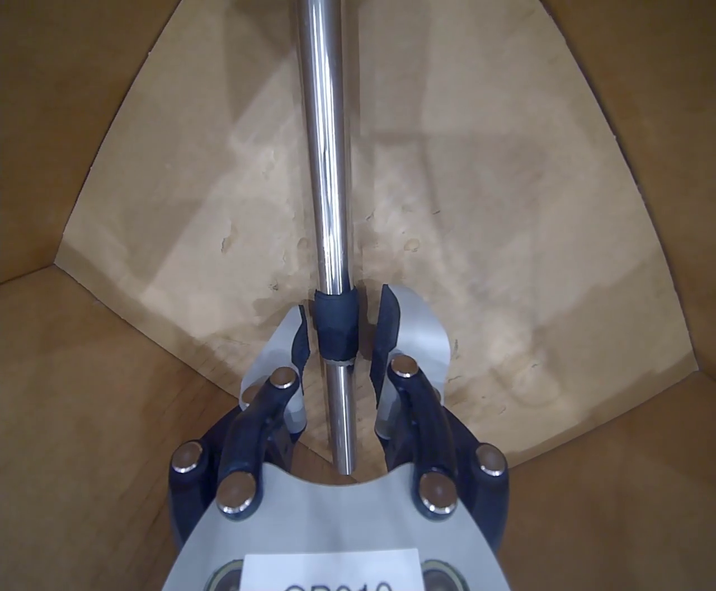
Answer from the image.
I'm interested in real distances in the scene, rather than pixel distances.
The spot at pixel (350, 435) is how far from the spot at pixel (116, 456)?
10.5cm
depth from camera for the metal rod at (326, 167)
8.6cm
the depth at the spot at pixel (259, 106)?
9.7cm
